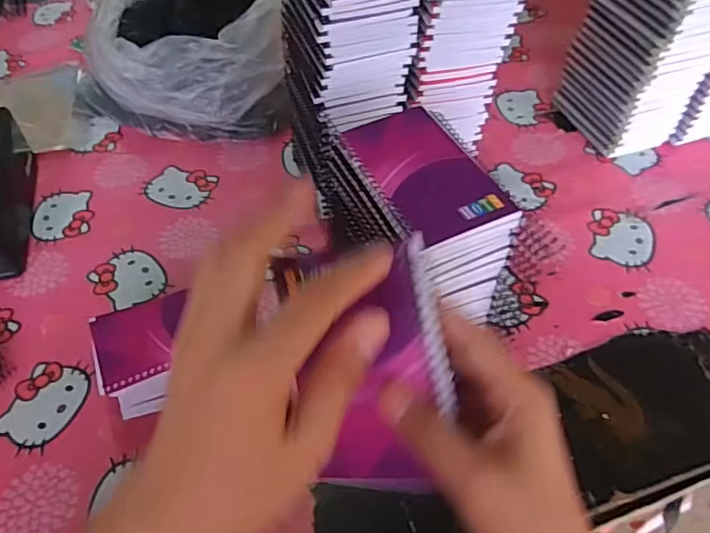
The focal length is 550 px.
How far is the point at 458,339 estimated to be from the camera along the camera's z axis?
10.76 inches

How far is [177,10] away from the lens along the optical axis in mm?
704

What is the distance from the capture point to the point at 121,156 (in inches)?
28.43

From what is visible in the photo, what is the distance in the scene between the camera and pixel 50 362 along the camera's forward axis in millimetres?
536

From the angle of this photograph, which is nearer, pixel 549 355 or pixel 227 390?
pixel 227 390

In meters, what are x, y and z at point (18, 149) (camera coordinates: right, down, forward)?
(-0.423, -0.147, 0.652)

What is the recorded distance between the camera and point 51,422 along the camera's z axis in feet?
1.64

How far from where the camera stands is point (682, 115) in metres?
0.74

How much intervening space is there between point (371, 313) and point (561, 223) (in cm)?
50.4

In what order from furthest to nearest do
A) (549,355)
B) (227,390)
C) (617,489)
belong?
(549,355)
(617,489)
(227,390)

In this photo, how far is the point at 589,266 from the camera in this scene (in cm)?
63.9

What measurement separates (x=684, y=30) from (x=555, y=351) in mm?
366

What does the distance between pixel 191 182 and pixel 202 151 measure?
5.8cm

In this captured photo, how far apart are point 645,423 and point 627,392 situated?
3.0 cm

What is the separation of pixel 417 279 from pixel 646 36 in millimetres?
543

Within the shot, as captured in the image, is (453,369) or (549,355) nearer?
(453,369)

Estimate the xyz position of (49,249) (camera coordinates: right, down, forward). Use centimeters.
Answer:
(-36.4, -2.1, 62.6)

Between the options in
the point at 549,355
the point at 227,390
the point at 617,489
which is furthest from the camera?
the point at 549,355

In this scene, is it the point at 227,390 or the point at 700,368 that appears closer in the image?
the point at 227,390

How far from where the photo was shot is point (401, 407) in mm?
274

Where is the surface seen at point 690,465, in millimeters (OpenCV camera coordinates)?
(291, 174, 523)

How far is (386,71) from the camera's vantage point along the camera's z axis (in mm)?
529

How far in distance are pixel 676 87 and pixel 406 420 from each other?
62.3 centimetres
